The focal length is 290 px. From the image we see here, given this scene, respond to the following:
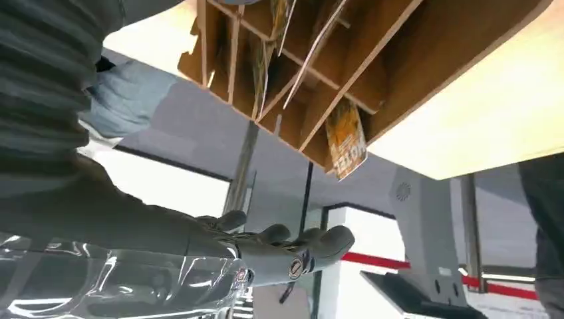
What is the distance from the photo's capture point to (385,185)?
109.22 inches

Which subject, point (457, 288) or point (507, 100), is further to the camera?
point (457, 288)

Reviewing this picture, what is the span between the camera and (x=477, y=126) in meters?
0.38

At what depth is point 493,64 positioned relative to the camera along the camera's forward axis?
278 mm

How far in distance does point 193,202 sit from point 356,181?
66.95 inches

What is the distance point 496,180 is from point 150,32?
2710mm

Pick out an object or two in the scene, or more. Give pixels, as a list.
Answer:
- card (347,143)

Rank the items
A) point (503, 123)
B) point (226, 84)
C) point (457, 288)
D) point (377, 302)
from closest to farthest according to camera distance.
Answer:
1. point (226, 84)
2. point (503, 123)
3. point (457, 288)
4. point (377, 302)

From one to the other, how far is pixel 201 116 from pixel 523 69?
201.0 centimetres

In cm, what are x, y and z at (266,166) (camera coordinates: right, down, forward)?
(-15.6, 4.3, 275.8)

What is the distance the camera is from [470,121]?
14.63 inches

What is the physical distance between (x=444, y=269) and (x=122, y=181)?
111.57 inches

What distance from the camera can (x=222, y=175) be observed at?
3.25 m

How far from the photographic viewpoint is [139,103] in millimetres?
787

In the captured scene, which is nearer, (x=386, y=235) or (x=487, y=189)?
(x=487, y=189)

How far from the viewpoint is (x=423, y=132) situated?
1.356ft

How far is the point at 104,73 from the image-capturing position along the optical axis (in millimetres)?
748

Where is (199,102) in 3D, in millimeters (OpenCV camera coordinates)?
(-550, -399, 1907)
